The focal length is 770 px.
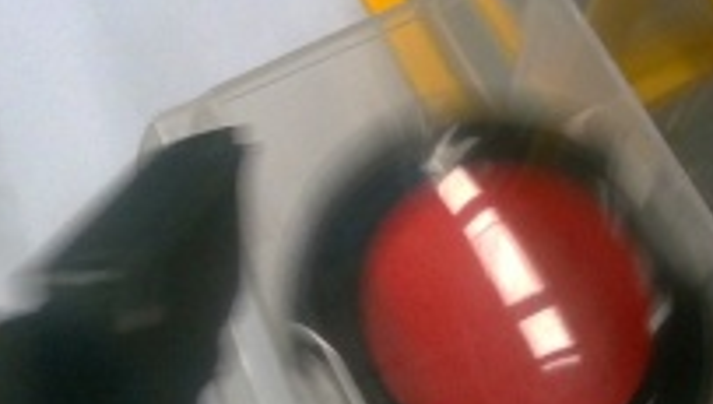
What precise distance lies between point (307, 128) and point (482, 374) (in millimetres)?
271

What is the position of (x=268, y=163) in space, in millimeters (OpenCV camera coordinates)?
(-37, -17, 336)

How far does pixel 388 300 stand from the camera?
8.3 centimetres

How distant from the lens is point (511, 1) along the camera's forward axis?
0.141m

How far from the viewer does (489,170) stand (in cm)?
8.8

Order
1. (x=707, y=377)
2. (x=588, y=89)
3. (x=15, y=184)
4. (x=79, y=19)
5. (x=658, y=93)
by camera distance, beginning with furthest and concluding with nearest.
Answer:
1. (x=79, y=19)
2. (x=15, y=184)
3. (x=658, y=93)
4. (x=588, y=89)
5. (x=707, y=377)

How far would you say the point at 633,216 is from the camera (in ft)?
0.274

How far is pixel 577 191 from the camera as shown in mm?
85

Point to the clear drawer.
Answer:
(265, 100)

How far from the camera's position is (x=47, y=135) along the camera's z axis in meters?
0.351

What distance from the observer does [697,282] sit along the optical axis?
0.080 meters

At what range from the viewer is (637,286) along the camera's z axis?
0.080m

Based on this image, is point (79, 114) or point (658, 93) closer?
point (658, 93)

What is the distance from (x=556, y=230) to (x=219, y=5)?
314mm

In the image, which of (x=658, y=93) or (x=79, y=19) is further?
(x=79, y=19)

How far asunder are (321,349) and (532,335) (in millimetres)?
22

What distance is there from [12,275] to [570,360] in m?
0.297

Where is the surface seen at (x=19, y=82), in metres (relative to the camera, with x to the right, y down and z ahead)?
(-0.153, -0.055, 0.361)
